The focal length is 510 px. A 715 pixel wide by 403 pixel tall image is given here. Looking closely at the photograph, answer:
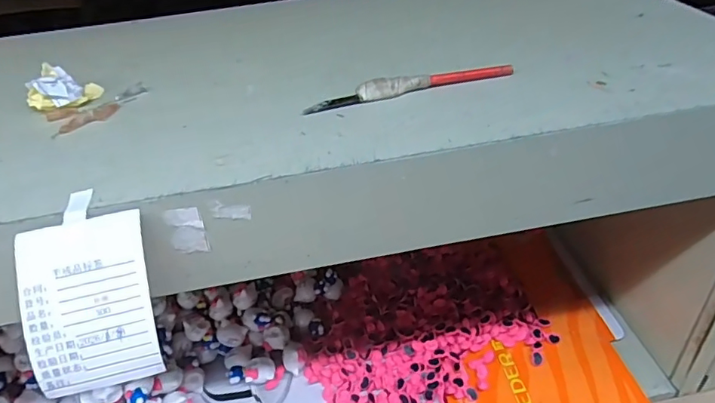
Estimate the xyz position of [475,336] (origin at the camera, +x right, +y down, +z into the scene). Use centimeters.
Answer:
(10.7, 12.2, 46.2)

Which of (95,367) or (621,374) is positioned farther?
(621,374)

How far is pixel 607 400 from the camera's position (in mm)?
405

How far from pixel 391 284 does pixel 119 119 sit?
0.314 meters

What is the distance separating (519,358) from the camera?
44.6 centimetres

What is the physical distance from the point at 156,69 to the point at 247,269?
0.567 feet

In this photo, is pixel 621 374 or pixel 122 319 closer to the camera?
pixel 122 319

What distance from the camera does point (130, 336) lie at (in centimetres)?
21.7

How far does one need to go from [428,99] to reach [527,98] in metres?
0.052

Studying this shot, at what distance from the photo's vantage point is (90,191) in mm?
236

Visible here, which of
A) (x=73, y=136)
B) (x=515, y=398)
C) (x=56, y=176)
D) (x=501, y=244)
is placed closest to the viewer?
(x=56, y=176)

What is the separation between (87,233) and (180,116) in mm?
94

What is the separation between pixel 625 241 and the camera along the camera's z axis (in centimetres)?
44.3

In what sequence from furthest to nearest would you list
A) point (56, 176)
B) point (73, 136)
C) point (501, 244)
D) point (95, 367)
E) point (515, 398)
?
point (501, 244)
point (515, 398)
point (73, 136)
point (56, 176)
point (95, 367)

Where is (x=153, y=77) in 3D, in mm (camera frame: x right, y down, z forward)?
(-135, -82, 336)

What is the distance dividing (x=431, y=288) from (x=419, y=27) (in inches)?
9.93

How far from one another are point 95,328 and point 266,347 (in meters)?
0.264

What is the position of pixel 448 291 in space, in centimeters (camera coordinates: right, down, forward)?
(8.8, 8.8, 49.5)

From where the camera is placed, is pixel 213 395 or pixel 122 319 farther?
pixel 213 395

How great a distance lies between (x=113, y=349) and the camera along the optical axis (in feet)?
0.709

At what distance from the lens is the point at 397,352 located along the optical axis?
459 mm

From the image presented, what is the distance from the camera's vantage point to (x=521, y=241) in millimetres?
562

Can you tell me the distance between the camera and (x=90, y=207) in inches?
8.95
